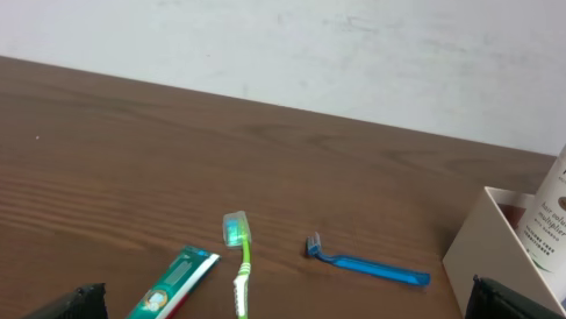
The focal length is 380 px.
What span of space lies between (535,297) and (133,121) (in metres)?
0.456

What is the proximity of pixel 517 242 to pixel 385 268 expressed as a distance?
0.110 meters

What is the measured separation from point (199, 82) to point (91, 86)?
0.519 feet

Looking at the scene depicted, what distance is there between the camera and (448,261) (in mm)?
357

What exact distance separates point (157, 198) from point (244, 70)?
0.289 meters

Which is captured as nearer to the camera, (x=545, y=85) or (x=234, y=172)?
(x=234, y=172)

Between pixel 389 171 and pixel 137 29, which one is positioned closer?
pixel 389 171

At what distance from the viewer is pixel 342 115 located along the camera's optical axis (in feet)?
2.040

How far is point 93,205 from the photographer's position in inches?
13.60

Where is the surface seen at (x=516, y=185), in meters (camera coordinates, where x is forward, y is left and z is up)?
(0.531, -0.330, -0.037)

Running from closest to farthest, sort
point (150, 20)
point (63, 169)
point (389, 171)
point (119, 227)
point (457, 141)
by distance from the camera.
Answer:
1. point (119, 227)
2. point (63, 169)
3. point (389, 171)
4. point (150, 20)
5. point (457, 141)

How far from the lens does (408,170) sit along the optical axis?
0.510 metres

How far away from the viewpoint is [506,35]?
547mm

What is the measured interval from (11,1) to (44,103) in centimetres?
18.9

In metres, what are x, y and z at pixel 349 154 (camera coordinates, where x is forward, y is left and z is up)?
(0.518, -0.090, 0.007)

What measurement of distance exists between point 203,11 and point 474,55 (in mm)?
404

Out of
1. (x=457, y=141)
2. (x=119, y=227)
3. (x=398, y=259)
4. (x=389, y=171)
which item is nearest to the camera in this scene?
(x=119, y=227)

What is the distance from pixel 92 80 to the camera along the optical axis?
0.572 m

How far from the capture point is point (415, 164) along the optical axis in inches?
20.75

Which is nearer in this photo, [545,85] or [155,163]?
[155,163]

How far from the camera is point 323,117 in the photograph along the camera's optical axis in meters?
0.611

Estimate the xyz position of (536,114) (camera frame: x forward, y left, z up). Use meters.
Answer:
(0.608, -0.408, 0.072)

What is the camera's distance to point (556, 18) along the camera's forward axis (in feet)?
1.749
